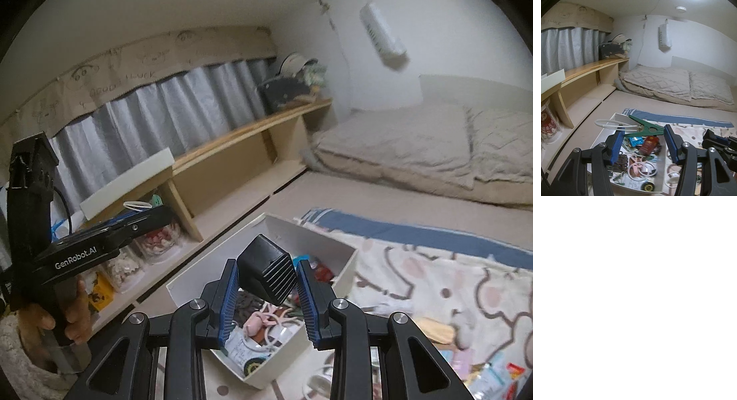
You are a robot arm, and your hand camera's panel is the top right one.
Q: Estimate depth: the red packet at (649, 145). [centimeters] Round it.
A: 36 cm
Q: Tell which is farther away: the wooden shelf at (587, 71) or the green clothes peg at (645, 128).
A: the wooden shelf
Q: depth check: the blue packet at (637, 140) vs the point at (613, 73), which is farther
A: the point at (613, 73)
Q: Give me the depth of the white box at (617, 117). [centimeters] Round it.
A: 45 cm
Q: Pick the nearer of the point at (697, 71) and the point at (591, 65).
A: the point at (591, 65)
